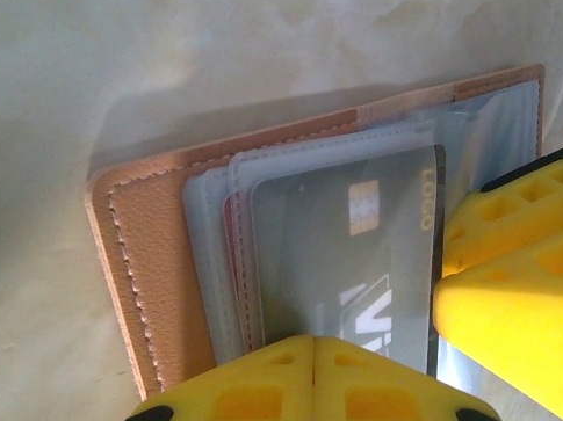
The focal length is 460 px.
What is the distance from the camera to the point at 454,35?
130mm

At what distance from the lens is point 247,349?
0.298ft

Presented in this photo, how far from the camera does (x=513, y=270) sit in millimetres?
101

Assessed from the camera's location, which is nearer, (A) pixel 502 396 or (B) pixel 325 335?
(B) pixel 325 335

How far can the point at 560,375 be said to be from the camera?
0.092 metres

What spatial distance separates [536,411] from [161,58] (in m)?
0.252

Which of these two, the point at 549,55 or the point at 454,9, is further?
the point at 549,55

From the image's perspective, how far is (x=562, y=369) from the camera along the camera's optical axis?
91 mm

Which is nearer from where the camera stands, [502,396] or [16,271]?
[16,271]

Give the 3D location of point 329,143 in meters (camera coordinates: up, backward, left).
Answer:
(0.014, -0.093, -0.010)

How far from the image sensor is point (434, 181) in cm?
10.9

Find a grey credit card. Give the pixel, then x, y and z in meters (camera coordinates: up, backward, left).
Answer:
(340, 247), at (-0.008, -0.095, -0.012)

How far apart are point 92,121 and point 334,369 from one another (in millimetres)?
56

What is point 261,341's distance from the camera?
3.58 inches

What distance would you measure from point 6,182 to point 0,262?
1.2 centimetres

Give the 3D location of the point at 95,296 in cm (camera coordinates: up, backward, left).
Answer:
(-1.4, -7.8, 3.1)

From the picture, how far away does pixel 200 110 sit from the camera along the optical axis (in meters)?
0.084

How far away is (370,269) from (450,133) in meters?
0.053
